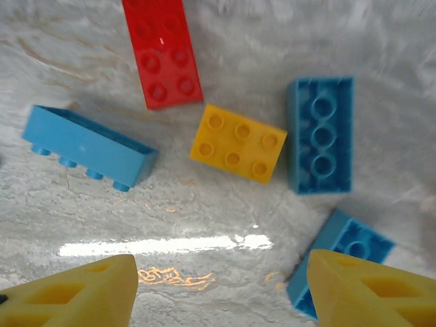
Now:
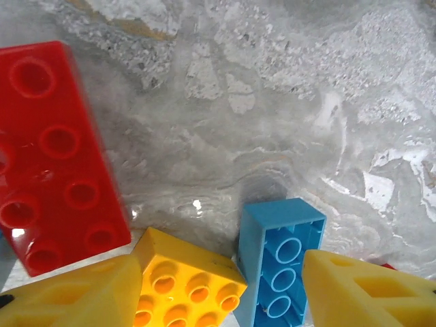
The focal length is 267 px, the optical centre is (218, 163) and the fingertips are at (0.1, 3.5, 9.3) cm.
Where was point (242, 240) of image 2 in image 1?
[287, 115]
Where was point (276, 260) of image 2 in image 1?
[312, 116]
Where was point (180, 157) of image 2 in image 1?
[245, 54]
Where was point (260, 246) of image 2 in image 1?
[295, 99]
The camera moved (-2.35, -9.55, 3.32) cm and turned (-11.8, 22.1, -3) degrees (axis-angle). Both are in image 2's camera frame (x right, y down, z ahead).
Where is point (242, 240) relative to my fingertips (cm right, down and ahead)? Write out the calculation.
Match in image 1: (287, 115)
Lens distortion: small
With the camera's turn undone = (287, 115) rotated by (11.8, -22.1, 3) degrees = (187, 58)
Disparity in y = 58 − 240 = -182 px
Pixels from centre = 58 − 163 = -105 px
Depth = (focal length × move down − pixels from centre × move ahead) ÷ disparity = (267 × (-9.55) − (-105) × 3.32) ÷ (-182) = (-2549.85 − (-348.6)) ÷ (-182) = -2201.25 ÷ (-182) = 12.1 cm
Right of the camera = (x − centre x) × depth ÷ focal length = (242 − 218) × 12.1 ÷ 267 = 1.1 cm
Down from the camera = (y − centre y) × depth ÷ focal length = (240 − 163) × 12.1 ÷ 267 = 3.5 cm
From the fingertips = (right, down, depth) − fingertips = (1.1, 3.5, 12.1) − (0.1, 3.5, 9.3) = (1.0, 0.0, 2.8) cm
Is that point where the fingertips would close? no
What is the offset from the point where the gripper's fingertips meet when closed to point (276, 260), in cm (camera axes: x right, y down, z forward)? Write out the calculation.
Match in image 1: (312, 116)
Lens distortion: small
With the camera's turn undone = (312, 116) rotated by (11.8, -22.1, 3) degrees = (211, 63)
Disparity in y = 63 − 260 = -197 px
Pixels from centre = 63 − 163 = -100 px
Depth = (focal length × move down − pixels from centre × move ahead) ÷ disparity = (267 × (-9.55) − (-100) × 3.32) ÷ (-197) = (-2549.85 − (-332)) ÷ (-197) = -2217.85 ÷ (-197) = 11.3 cm
Right of the camera = (x − centre x) × depth ÷ focal length = (276 − 218) × 11.3 ÷ 267 = 2.5 cm
Down from the camera = (y − centre y) × depth ÷ focal length = (260 − 163) × 11.3 ÷ 267 = 4.1 cm
From the fingertips = (right, down, depth) − fingertips = (2.5, 4.1, 11.3) − (0.1, 3.5, 9.3) = (2.4, 0.6, 2.0) cm
Is that point where the fingertips would close? no
